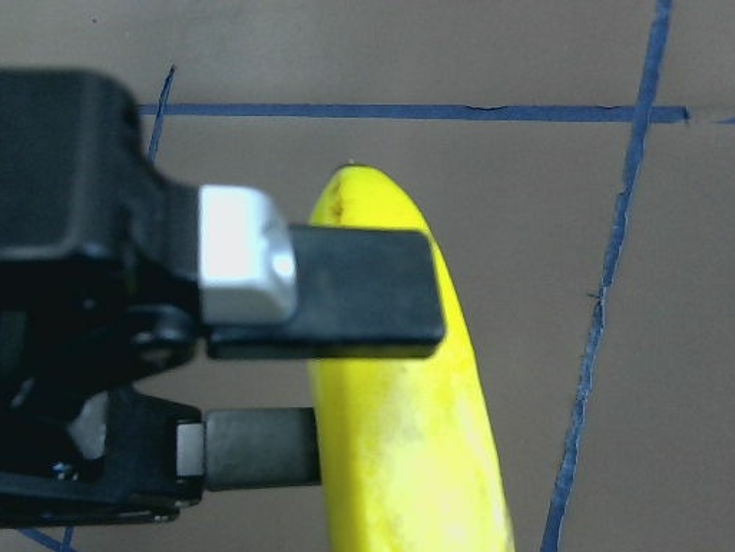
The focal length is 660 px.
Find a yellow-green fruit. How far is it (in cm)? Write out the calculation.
Pixel: (420, 524)
Edges: (322, 479), (497, 462)
Span in pixels = √((497 − 322)² + (479 − 462)²) = 176 px
Real span ≈ 3.7 cm
Distance = focal length × real span / span in pixels = 660 × 3.7 / 176 = 13.9 cm
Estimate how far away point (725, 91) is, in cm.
36.9
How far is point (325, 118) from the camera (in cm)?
49.8
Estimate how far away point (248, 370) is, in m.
0.506
